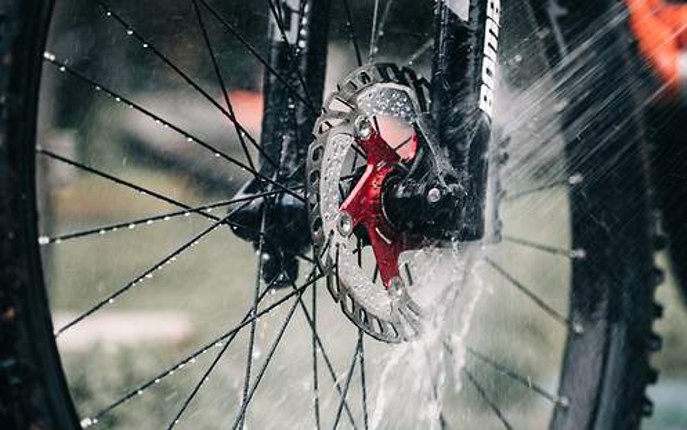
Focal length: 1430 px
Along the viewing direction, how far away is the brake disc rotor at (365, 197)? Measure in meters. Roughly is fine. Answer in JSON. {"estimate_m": 0.90}
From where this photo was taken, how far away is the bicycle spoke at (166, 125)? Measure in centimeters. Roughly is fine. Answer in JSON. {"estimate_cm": 93}
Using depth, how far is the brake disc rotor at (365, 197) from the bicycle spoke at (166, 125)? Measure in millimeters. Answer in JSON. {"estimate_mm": 142}
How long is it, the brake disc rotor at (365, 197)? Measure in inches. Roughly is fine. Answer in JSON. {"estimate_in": 7}
